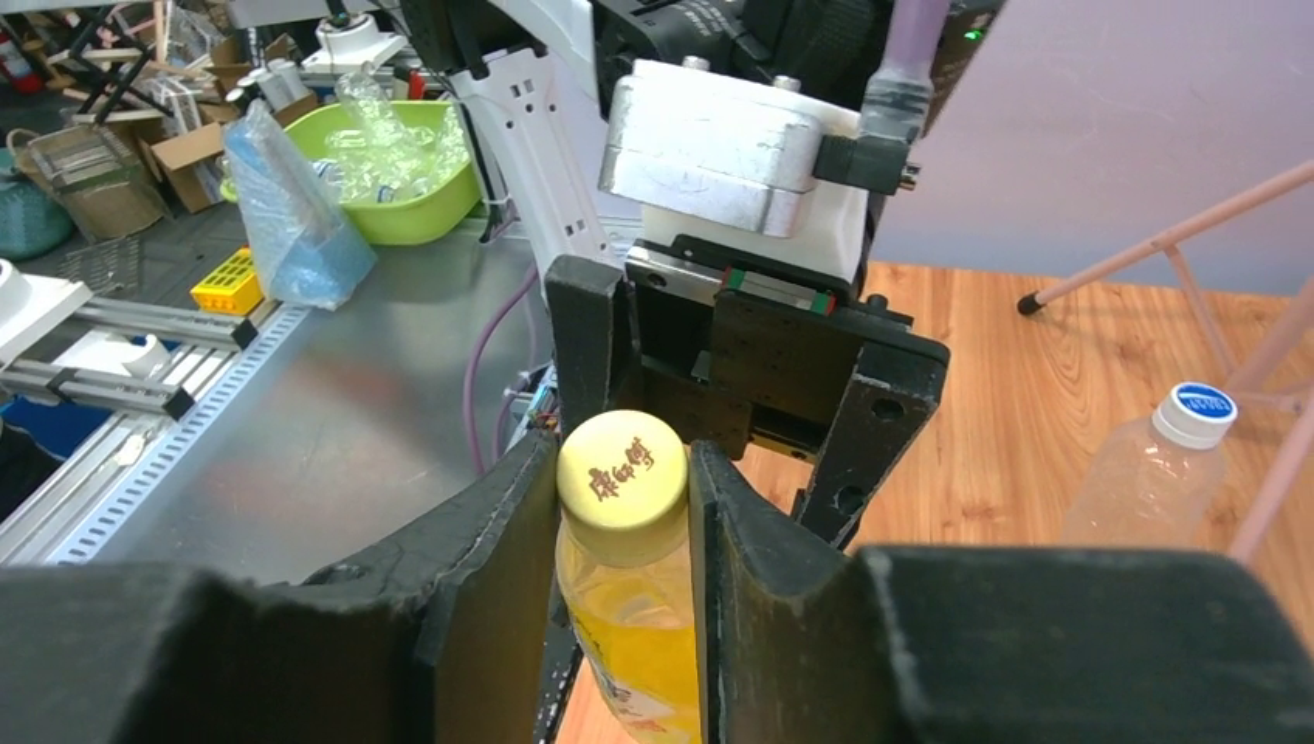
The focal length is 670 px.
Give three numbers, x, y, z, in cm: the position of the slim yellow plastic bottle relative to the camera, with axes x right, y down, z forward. (-0.6, 2.0, 13.8)
